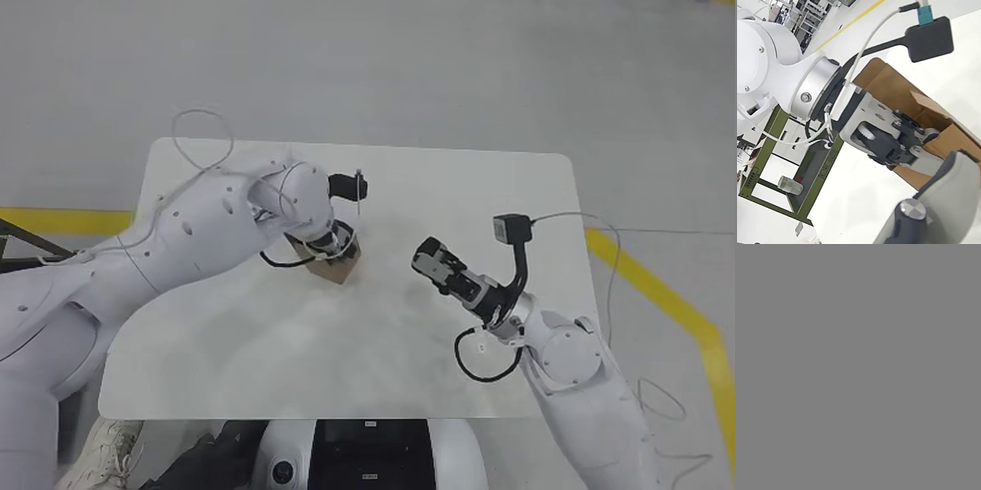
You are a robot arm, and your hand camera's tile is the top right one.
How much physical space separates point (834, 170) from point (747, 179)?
443mm

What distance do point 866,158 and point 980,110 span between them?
272mm

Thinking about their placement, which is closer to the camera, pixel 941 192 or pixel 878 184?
pixel 941 192

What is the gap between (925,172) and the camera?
10.07 inches

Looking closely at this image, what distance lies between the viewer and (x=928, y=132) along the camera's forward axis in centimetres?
27.6

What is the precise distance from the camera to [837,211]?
22.97 inches

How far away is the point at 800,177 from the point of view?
1.290 metres

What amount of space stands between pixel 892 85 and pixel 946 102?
184 millimetres

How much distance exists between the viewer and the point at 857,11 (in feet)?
10.795

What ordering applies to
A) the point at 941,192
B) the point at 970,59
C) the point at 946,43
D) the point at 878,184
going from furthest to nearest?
the point at 878,184 → the point at 970,59 → the point at 946,43 → the point at 941,192

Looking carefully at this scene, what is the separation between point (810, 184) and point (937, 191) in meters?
1.142

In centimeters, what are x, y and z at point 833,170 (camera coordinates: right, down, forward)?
(-7.5, 14.4, 69.5)

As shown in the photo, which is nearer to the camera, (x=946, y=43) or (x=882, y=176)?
(x=946, y=43)

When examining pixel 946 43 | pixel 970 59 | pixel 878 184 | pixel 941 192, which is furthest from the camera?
pixel 878 184

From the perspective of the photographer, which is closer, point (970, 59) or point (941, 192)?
point (941, 192)

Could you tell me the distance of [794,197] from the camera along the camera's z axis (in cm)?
122.2

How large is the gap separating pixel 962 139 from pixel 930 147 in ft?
0.100

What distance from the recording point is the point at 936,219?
3.44 inches

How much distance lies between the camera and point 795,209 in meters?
1.099

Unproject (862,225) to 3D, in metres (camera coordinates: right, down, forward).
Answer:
(0.009, 0.216, 0.486)

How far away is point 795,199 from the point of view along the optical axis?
1192mm

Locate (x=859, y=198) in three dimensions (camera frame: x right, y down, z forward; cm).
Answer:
(0.2, 17.4, 53.5)

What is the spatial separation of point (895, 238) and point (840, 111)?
17.0 centimetres
